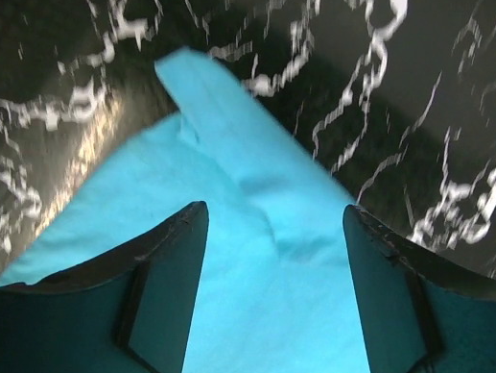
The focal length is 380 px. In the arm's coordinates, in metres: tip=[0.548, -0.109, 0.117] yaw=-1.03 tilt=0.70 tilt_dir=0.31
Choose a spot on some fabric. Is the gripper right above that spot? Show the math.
Fabric: pixel (275, 323)
Going straight down, the gripper lands at: (250, 171)
Error right in the picture ≈ 0.020 m
Error up in the picture ≈ -0.117 m
Picture right, in the arm's axes = (cos(yaw), sin(yaw)) = (cos(-1.03), sin(-1.03)) = (0.515, -0.857)
Picture up, in the arm's axes = (-sin(yaw), cos(yaw)) = (0.857, 0.515)
Move = error right · picture right + error up · picture up = 0.020 · (0.515, -0.857) + (-0.117) · (0.857, 0.515) = (-0.090, -0.077) m
New position = tip + move = (0.548, -0.109) + (-0.090, -0.077) = (0.458, -0.186) m
Length of the move = √((-0.090)² + (-0.077)²) = 0.118 m
Lined up (within 0.02 m)? 0.118 ≥ 0.02, so no
